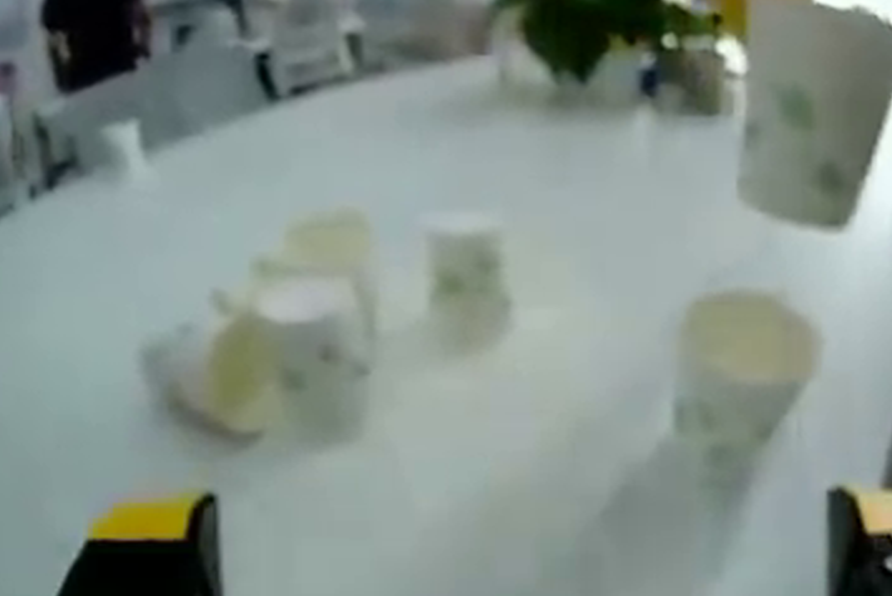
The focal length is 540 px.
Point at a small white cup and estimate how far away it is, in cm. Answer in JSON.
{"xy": [463, 242], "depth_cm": 36.0}
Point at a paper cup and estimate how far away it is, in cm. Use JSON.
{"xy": [825, 66], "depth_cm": 16.6}
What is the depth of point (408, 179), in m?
0.661
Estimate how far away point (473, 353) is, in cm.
37.5
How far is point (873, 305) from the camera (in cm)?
39.9
